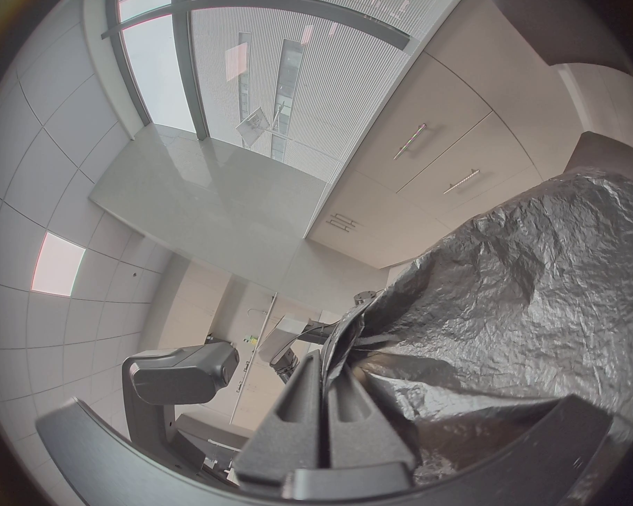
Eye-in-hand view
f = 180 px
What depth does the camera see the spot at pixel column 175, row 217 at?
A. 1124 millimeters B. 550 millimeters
A.
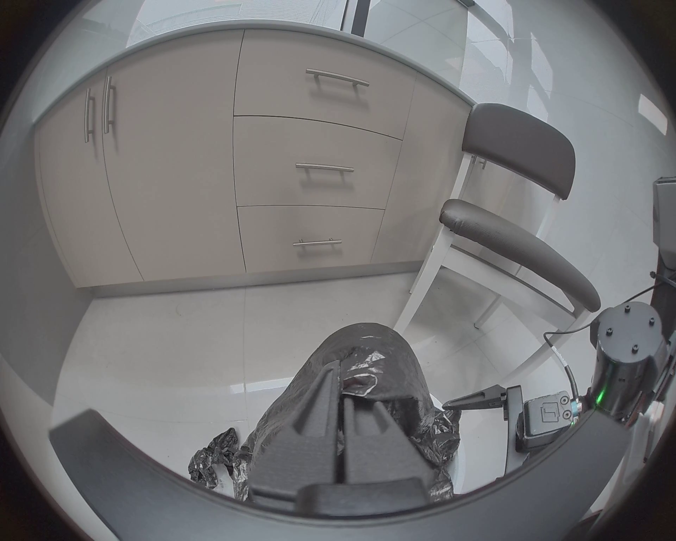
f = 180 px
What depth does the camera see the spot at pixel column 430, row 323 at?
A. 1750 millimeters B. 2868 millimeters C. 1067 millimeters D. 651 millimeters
D.
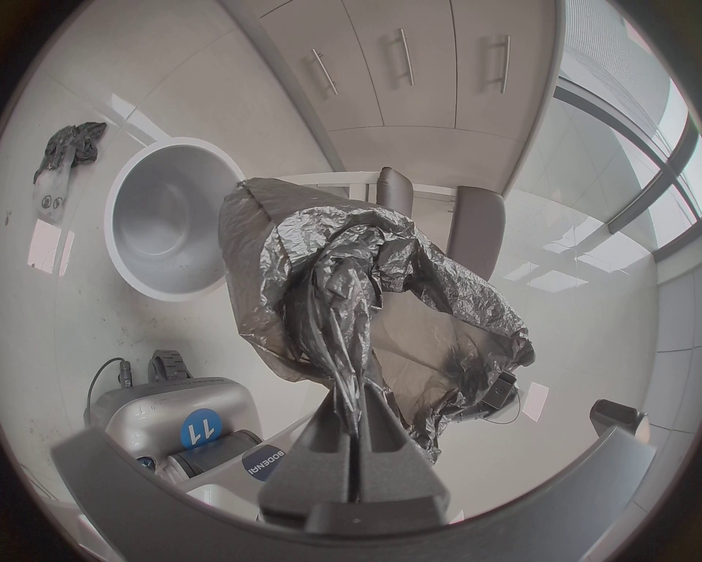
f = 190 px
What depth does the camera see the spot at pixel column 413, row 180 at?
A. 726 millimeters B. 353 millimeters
A.
